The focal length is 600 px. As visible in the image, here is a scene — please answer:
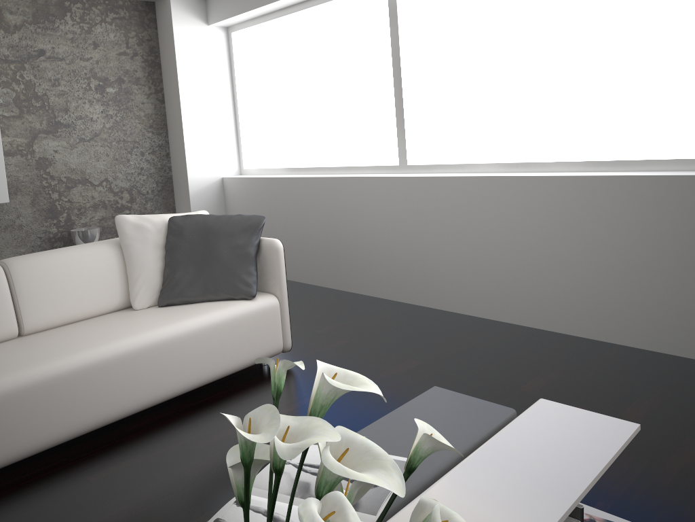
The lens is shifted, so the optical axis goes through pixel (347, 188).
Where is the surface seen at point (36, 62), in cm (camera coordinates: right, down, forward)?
(-246, -100, 473)

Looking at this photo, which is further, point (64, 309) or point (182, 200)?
point (182, 200)

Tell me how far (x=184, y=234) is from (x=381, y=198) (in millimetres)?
1486

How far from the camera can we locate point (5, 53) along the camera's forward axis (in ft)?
15.0

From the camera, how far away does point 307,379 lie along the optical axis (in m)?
2.92

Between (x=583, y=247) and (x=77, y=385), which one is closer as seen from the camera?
(x=77, y=385)

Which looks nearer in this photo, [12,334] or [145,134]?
[12,334]

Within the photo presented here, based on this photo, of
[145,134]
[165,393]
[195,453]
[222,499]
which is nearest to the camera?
[222,499]

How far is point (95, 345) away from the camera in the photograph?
2470 millimetres

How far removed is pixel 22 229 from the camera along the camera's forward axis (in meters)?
4.67

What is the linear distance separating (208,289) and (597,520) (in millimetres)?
2004

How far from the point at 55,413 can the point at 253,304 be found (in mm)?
995

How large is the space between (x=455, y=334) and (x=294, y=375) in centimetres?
98

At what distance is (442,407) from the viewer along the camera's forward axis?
1838mm

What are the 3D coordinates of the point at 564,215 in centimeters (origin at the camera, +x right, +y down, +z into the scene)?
(116, 14, 320)

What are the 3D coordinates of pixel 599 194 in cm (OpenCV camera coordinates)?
(129, 2, 305)

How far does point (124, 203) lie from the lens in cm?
523

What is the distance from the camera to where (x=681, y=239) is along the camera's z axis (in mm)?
2796

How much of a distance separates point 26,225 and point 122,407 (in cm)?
279

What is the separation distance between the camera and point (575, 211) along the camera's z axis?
3152 millimetres

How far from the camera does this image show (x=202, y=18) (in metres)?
5.43

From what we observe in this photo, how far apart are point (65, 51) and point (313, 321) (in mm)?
3052

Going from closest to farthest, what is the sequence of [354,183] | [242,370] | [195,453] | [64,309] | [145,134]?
[195,453] → [64,309] → [242,370] → [354,183] → [145,134]
